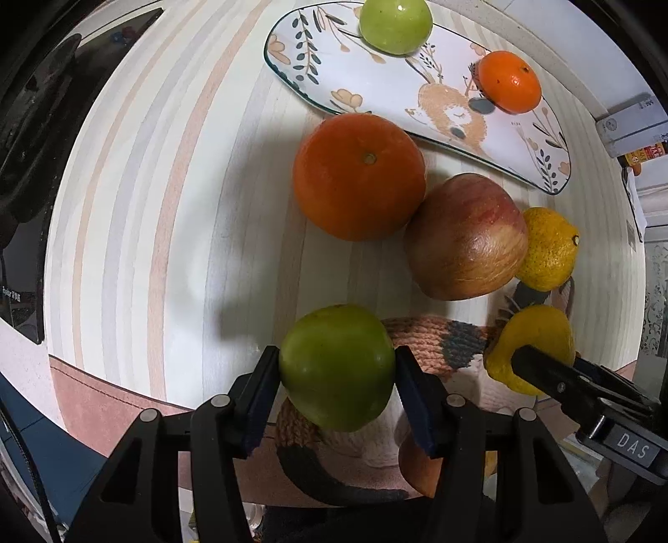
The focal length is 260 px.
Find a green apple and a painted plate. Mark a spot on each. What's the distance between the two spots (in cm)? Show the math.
Green apple: at (337, 353), depth: about 9.5 cm
Painted plate: at (428, 93), depth: about 14.4 cm
Difference in the image plane: about 18.3 cm
Depth difference = 14.4 - 9.5 = 4.9 cm
Distance = sqrt(difference in the image plane^2 + depth difference^2) = sqrt(18.3^2 + 4.9^2) = 18.9 cm
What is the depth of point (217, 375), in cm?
13.3
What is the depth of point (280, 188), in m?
0.138
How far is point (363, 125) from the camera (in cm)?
9.6
